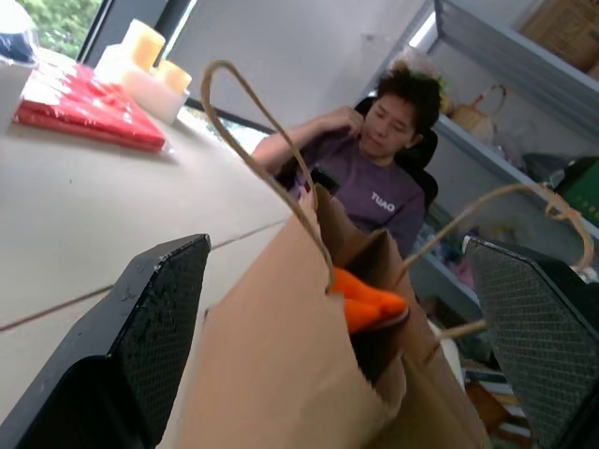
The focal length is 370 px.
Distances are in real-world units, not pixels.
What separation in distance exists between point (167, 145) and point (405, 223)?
770mm

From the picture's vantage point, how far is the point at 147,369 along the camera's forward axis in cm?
6.5

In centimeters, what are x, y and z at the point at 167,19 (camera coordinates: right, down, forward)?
(-32.8, -51.0, 89.9)

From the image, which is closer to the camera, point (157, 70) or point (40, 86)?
point (40, 86)

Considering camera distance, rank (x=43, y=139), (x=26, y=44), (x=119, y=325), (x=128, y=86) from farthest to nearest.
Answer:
(x=128, y=86) > (x=43, y=139) > (x=26, y=44) > (x=119, y=325)

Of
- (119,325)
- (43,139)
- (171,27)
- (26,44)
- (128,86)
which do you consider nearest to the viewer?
(119,325)

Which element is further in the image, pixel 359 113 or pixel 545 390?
pixel 359 113

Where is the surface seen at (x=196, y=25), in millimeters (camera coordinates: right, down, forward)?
(-265, -511, 931)

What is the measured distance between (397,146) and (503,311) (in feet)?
3.307

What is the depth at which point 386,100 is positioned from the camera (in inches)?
38.50

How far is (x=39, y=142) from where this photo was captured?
37.1cm

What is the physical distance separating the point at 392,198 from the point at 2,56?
978mm

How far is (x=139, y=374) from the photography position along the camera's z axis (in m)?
0.063

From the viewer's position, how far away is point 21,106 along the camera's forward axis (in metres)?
0.365

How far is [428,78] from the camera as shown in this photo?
3.095 feet

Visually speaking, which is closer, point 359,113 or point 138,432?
point 138,432

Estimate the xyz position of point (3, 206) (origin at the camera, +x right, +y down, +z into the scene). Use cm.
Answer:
(-23.1, -1.5, 28.2)

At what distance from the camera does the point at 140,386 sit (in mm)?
63

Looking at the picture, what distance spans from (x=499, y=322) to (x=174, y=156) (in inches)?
21.78

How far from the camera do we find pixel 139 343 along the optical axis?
0.063 metres

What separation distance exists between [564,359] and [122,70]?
67.7cm

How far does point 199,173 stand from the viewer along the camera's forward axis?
57.9cm

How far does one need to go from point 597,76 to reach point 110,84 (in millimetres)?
1545
